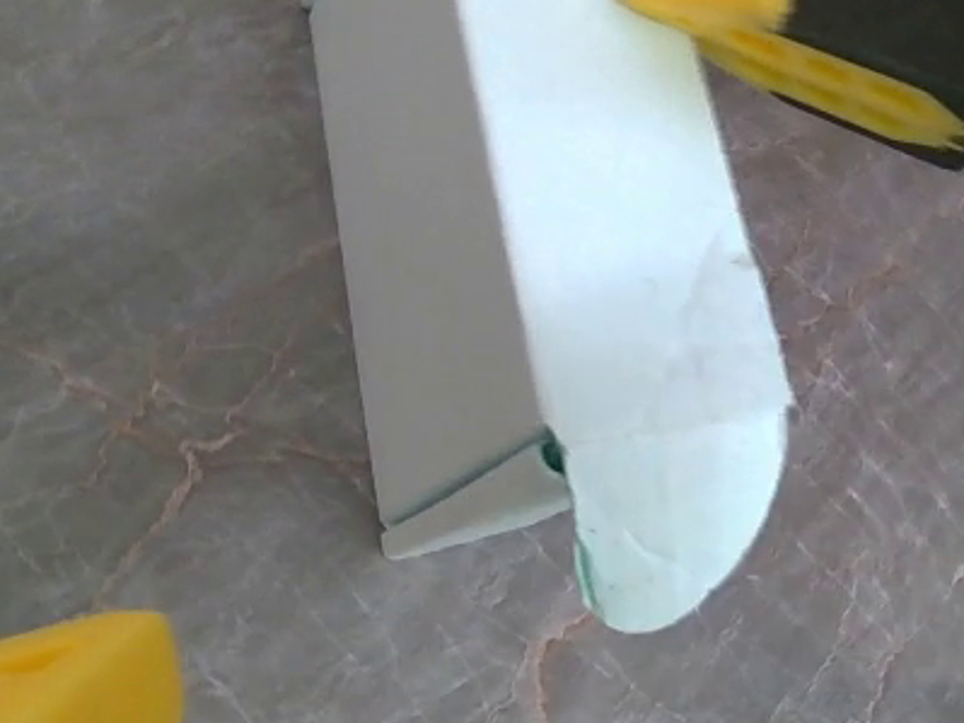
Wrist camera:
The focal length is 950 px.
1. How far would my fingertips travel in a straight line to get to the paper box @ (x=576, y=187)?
0.078 m
